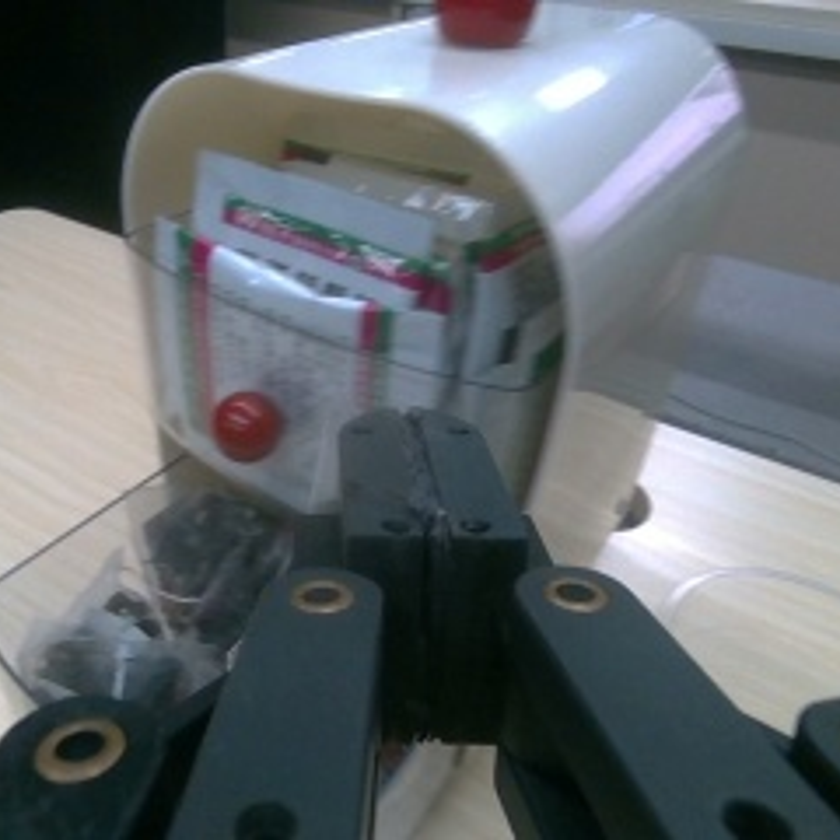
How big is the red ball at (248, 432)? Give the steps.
Real size ≈ 1.6 cm
Endpoints: (248, 393), (248, 460)
Size in the image = 460 - 393 = 67 px
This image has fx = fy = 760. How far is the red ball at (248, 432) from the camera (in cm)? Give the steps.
Distance from the camera = focal length · real size / size in the image = 760 · 1.6 / 67 = 18.1 cm
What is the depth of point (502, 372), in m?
0.158
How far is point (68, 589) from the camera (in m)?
0.226
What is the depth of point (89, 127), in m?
1.127
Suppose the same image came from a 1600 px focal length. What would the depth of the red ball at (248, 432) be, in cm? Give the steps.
Distance from the camera = focal length · real size / size in the image = 1600 · 1.6 / 67 = 38.2 cm
